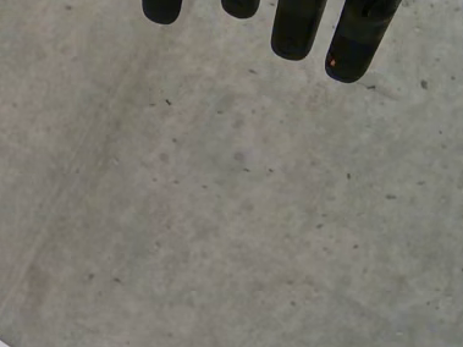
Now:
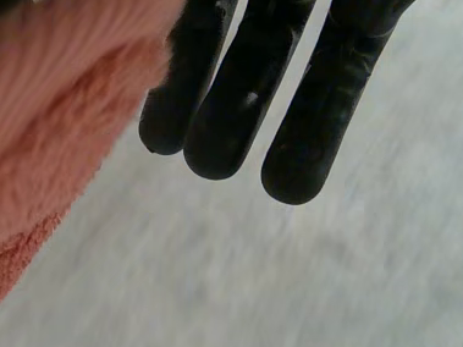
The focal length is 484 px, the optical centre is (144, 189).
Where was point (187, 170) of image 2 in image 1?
[198, 44]
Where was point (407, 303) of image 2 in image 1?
[450, 122]
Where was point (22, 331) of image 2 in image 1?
[65, 244]
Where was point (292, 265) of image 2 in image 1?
[326, 113]
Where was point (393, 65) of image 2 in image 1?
out of view
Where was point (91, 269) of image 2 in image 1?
[121, 166]
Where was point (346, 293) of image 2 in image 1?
[386, 127]
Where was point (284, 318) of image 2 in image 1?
[328, 166]
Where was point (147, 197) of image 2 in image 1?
[162, 80]
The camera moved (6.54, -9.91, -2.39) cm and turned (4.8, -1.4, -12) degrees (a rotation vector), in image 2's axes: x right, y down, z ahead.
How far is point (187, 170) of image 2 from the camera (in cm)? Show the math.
In image 1: (198, 44)
Lens distortion: small
Without the rotation = (198, 44) rotated by (-4.8, 1.4, 12) degrees = (233, 102)
Shift in y = 102 - 170 = -68 px
Pixels from centre = 102 - 189 = -87 px
Depth = (focal length × move down - pixels from centre × move ahead) / shift = (484 × (-9.91) - (-87) × (-2.39)) / (-68) = (-4796.44 - 207.93) / (-68) = -5004.37 / (-68) = 73.6 cm
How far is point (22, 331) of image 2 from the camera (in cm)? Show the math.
In image 1: (65, 244)
Lens distortion: small
Without the rotation = (65, 244) rotated by (-4.8, 1.4, 12) degrees = (62, 268)
Shift in y = 268 - 331 = -63 px
Pixels from centre = 268 - 189 = 79 px
Depth = (focal length × move down - pixels from centre × move ahead) / shift = (484 × (-9.91) - 79 × (-2.39)) / (-63) = (-4796.44 - (-188.81)) / (-63) = -4607.63 / (-63) = 73.1 cm
